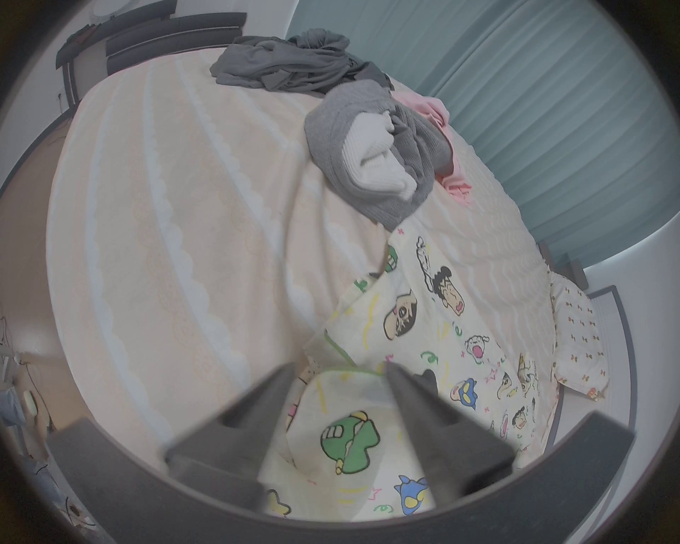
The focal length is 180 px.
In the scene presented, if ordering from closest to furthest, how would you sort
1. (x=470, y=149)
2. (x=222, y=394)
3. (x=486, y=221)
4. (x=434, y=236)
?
(x=222, y=394) < (x=434, y=236) < (x=486, y=221) < (x=470, y=149)

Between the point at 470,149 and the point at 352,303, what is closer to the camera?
the point at 352,303

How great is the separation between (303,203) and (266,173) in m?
0.05

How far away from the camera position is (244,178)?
0.501 feet

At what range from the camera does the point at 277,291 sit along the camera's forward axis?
0.13m

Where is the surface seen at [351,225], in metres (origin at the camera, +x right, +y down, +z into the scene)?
(0.012, -0.046, 0.180)

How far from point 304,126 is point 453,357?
0.32 meters

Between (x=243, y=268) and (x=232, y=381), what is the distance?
0.256ft

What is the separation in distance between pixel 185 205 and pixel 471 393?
35.8 cm

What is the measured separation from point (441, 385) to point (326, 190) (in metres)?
0.23

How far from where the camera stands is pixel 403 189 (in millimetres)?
171

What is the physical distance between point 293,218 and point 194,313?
105 mm

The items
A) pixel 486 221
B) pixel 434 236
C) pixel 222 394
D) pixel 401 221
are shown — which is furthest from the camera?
pixel 486 221

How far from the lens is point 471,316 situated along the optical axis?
0.20m

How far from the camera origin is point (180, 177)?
0.13 metres

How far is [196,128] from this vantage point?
150 mm

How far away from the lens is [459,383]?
0.16m

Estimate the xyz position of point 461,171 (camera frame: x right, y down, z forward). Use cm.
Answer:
(22.7, -18.5, 27.6)

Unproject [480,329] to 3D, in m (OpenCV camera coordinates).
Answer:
(0.187, 0.076, 0.199)

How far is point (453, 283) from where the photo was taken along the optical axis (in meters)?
0.20

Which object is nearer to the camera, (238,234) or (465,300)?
(238,234)

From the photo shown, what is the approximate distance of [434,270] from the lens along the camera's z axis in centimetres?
19.7

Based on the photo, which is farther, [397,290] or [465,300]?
[465,300]
